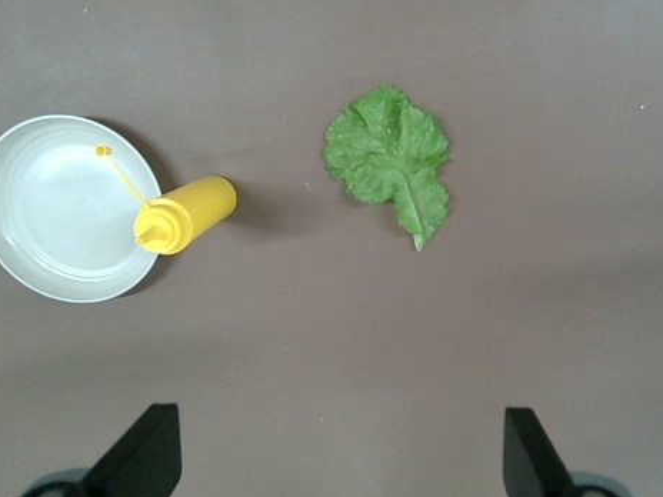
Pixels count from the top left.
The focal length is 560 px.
* **required gripper move to reach the yellow bottle (inches; positive means left and up and forward):** (6, 1, 11)
* **the leaf forward offset from the jaw tips along the approach axis (inches):** 16
* **TCP correction for the leaf (inches; positive means left and up):** (-1, 3)
